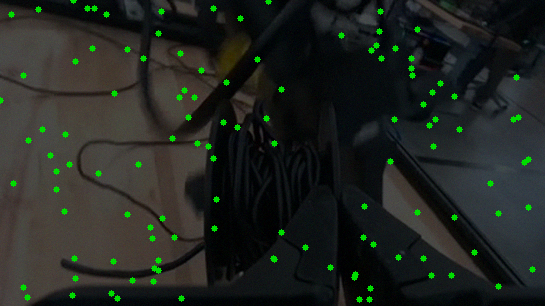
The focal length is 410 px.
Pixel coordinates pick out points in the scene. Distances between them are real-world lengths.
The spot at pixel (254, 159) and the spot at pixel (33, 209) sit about 23 cm from each other.
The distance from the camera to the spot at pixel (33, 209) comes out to 28 cm.
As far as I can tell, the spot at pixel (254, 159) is 12 cm from the camera.
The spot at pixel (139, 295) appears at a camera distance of 3 cm.
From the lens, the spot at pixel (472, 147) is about 300 cm away.
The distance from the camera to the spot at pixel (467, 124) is 343 cm.
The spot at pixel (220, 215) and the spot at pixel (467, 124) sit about 374 cm from each other.
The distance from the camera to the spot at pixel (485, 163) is 287 cm.
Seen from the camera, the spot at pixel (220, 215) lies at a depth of 12 cm.
